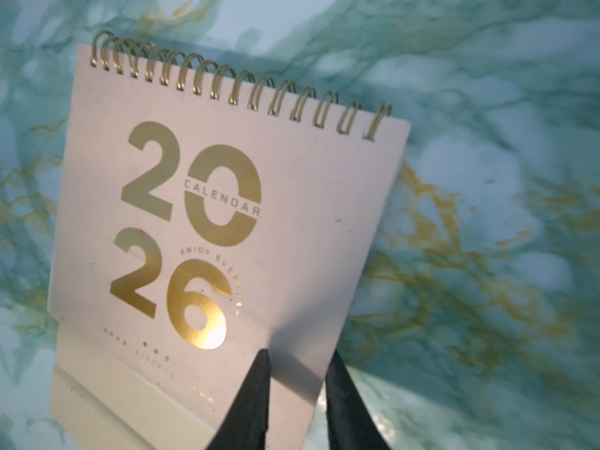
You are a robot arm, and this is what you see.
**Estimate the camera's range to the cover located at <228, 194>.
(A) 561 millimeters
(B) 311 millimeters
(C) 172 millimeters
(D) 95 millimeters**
(D)

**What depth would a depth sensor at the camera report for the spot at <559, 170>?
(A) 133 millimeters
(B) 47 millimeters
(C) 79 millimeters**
(C)

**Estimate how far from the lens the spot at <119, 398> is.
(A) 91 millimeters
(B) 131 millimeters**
(B)

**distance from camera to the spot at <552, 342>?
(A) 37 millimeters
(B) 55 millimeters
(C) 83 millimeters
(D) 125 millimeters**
(C)

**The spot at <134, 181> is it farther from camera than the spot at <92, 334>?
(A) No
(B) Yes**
(A)

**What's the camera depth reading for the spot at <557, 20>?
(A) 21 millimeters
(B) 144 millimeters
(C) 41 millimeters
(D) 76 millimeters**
(D)

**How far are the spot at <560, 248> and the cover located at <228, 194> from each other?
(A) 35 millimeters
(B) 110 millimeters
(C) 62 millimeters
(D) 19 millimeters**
(B)

